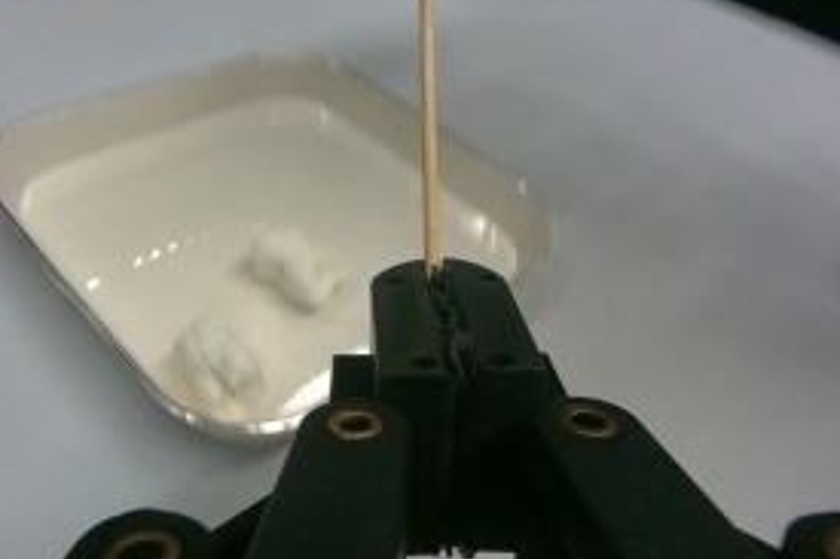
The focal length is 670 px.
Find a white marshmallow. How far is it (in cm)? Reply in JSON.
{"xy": [294, 267], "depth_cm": 21.0}
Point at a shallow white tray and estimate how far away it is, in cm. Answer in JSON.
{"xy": [142, 178], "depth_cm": 24.1}
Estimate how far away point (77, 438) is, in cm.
17.0
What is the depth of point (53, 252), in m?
0.209
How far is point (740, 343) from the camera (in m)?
0.232
